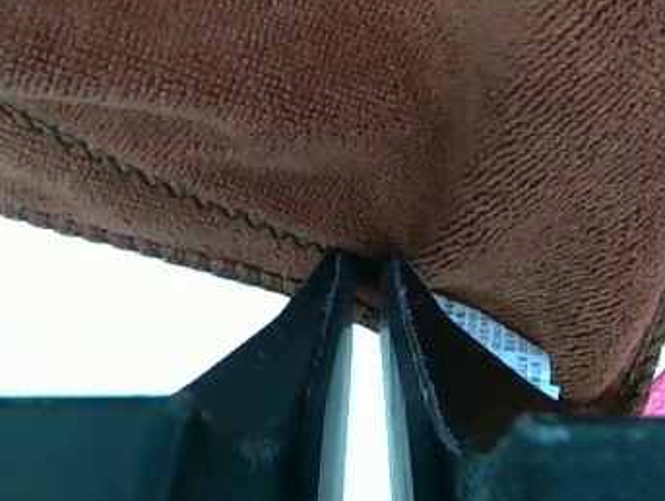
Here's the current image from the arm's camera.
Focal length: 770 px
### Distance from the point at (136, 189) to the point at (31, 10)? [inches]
1.4

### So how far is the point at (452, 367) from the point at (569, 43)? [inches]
1.9

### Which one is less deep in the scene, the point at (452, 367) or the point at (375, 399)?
point at (452, 367)

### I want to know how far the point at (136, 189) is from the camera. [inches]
5.2

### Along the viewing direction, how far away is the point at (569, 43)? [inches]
4.0

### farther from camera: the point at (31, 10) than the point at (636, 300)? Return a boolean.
False

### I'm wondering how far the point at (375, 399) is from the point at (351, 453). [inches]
0.8

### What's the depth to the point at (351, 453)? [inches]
7.5

